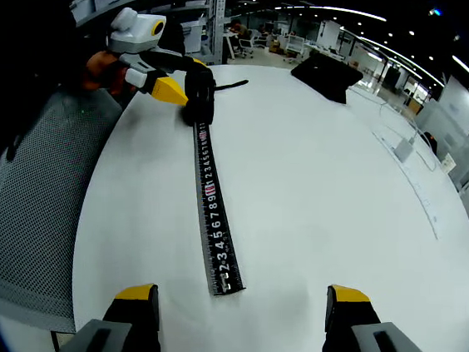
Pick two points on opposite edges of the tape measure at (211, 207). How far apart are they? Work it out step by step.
Physical size ≈ 2.5 cm
Endpoints: (199, 211), (224, 205)
Size in pixels = √((224 − 199)² + (211 − 205)²) = 26 px
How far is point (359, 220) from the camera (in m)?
0.179
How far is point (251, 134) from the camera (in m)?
0.243
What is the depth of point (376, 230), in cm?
17.4
